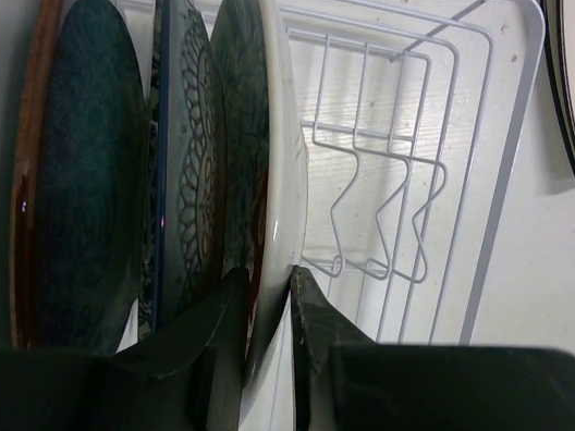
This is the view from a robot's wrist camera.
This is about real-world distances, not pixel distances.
spatial distance the spot at pixel column 241, row 295 to the spot at pixel column 50, row 22	92 mm
spatial distance the spot at pixel column 436, row 7 to the spot at pixel column 76, row 243	327 mm
spatial distance the spot at pixel column 77, row 108 to the spot at pixel column 469, row 21	327 mm
